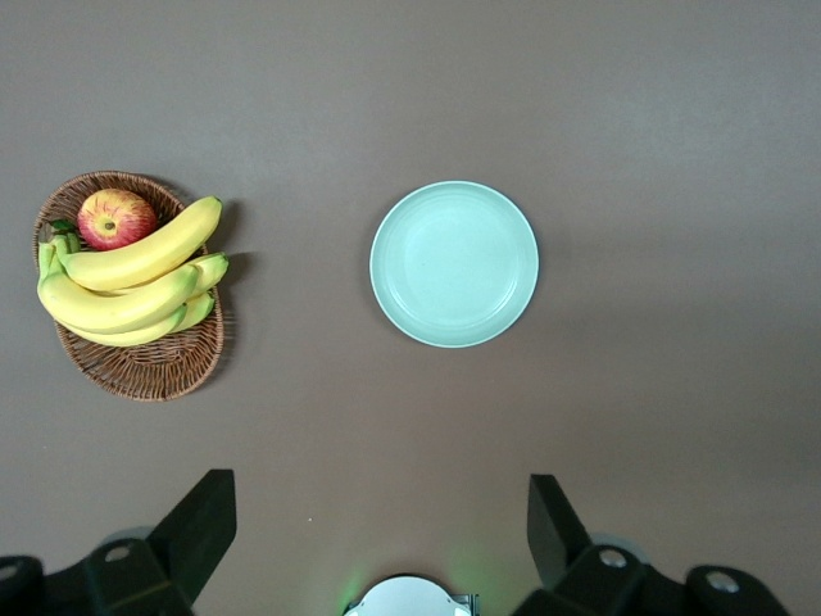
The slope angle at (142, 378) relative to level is 35°.
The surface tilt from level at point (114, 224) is 11°.
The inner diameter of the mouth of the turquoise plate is 19 cm.
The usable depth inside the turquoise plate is 2 cm.
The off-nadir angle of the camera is 13°.
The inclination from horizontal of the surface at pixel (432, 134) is 0°.
